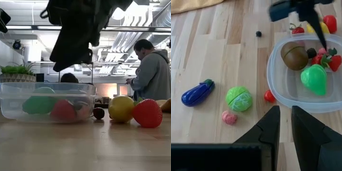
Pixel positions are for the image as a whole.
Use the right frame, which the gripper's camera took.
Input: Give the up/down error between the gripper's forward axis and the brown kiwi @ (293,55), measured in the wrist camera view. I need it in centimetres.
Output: 0.6 centimetres up
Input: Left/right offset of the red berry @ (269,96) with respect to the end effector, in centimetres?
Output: 2.1 centimetres left
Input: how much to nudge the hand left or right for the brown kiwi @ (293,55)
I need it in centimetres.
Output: 3.0 centimetres right
